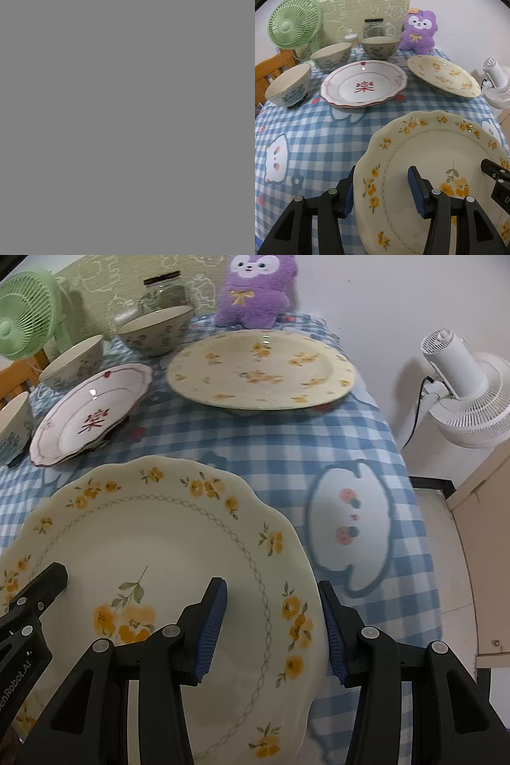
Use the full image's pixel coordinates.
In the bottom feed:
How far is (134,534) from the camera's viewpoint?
14.3cm

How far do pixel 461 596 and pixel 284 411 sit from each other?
1184mm

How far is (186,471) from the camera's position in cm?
14.9

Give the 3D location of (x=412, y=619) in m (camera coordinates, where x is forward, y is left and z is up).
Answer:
(0.130, -0.109, -0.075)

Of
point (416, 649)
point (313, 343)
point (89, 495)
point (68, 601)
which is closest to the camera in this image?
point (416, 649)

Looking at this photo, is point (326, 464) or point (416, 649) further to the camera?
point (326, 464)

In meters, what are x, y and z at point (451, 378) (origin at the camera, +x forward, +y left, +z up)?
(0.322, -0.402, 0.289)

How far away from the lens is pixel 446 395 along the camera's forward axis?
376mm

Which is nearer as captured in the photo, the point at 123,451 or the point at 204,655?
the point at 204,655

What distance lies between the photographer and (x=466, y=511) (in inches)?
33.62

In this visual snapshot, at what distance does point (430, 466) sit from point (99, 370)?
1223 mm

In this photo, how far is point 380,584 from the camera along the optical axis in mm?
144

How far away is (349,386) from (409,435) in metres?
0.446

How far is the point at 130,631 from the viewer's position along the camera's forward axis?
11.1 cm

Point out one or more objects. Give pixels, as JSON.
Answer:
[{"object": "white fan", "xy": [471, 392]}]

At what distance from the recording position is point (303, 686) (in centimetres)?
7.4

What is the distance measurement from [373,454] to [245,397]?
12.4 centimetres
